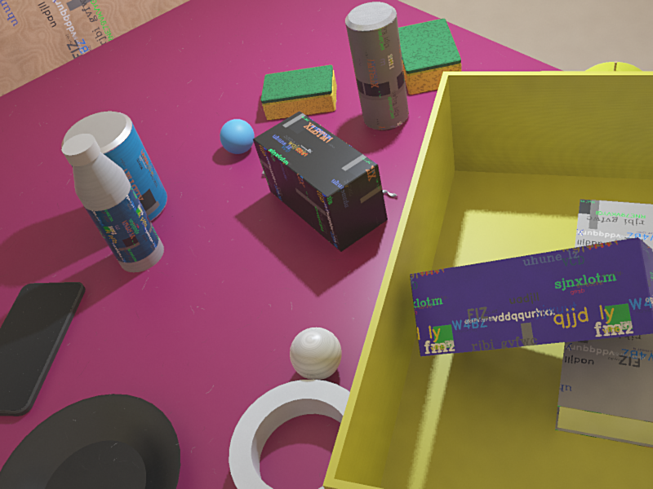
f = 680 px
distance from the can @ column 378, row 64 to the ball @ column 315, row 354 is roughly 33.0 centimeters
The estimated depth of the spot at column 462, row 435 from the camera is 50.9 centimeters.
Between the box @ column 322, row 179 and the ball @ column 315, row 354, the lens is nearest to the ball.
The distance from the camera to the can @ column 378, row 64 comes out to 71.2 centimeters.
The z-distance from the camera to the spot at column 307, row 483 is 51.0 centimeters.
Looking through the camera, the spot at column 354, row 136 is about 78.3 centimeters away.
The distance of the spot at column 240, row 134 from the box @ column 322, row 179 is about 18.5 centimeters.
